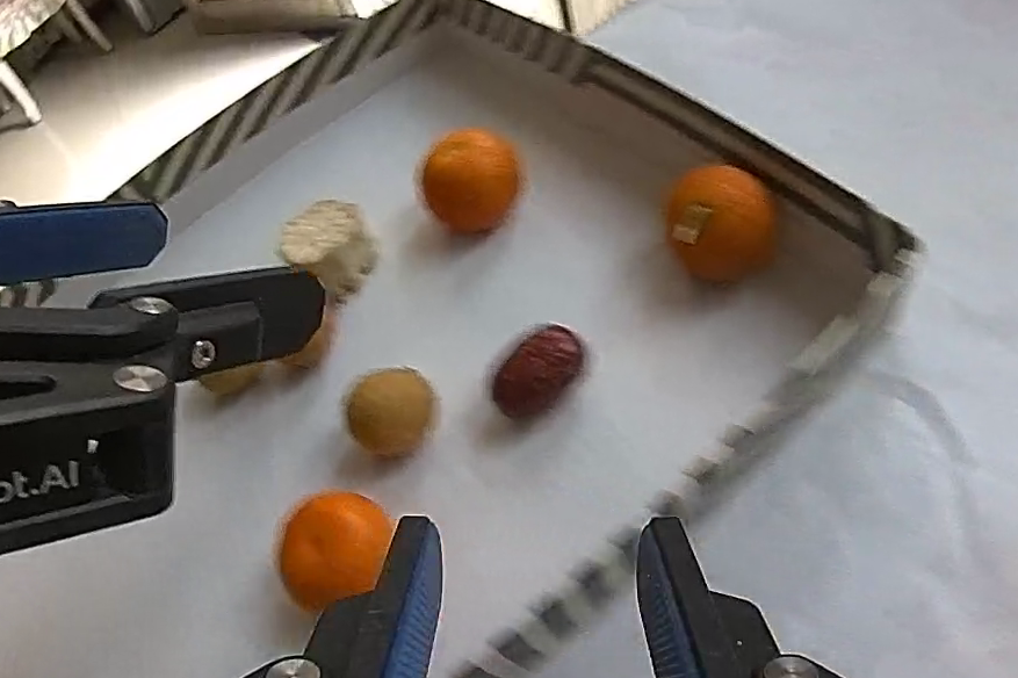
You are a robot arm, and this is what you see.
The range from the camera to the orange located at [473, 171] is 8 inches.
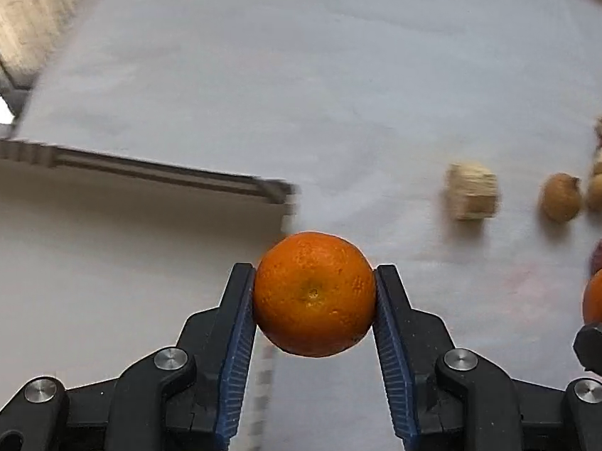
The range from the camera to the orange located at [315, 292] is 4 inches.
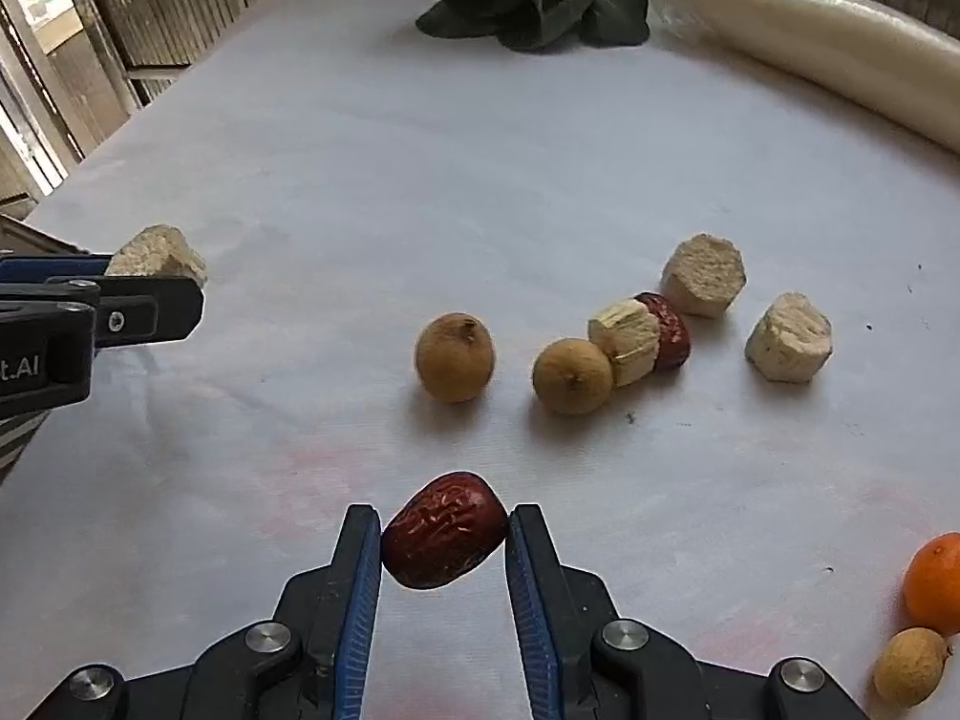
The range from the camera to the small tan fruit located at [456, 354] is 7 inches.
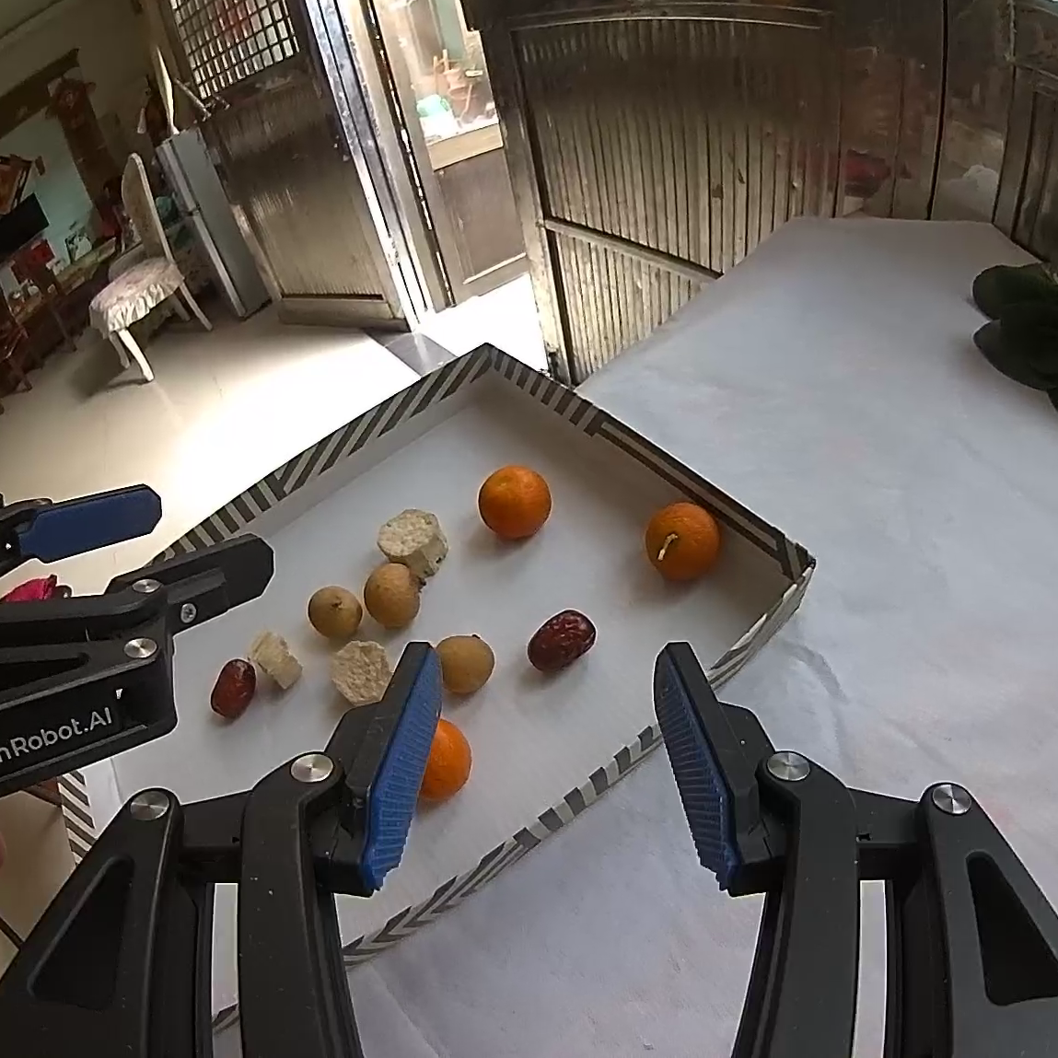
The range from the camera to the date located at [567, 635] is 8 inches.
